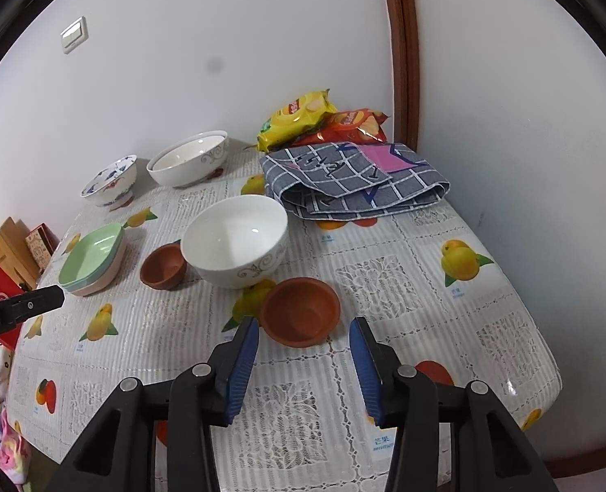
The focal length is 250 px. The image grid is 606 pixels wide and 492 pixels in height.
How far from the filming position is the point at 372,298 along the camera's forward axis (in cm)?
24.9

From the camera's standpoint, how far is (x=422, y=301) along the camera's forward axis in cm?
23.7

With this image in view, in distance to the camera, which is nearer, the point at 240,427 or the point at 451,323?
the point at 240,427

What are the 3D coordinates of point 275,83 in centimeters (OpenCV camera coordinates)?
(-6.6, -39.5, 51.6)

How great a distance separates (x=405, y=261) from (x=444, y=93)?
42.5cm

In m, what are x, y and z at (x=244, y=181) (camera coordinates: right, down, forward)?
(-0.107, -0.120, 0.447)

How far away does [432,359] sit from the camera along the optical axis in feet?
0.632

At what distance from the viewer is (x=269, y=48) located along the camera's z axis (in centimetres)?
45.2

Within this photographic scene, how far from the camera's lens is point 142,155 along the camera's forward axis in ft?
1.839

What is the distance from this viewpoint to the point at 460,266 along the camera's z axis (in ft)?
0.853

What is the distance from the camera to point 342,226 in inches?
13.10

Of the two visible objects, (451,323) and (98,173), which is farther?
(98,173)

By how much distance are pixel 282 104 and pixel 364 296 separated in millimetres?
519

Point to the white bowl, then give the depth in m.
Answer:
[235,244], 0.314 m

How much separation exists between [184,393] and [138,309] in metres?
0.283

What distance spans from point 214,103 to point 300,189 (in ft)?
1.247

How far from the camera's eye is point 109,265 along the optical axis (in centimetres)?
29.8

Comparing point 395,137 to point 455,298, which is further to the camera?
point 395,137
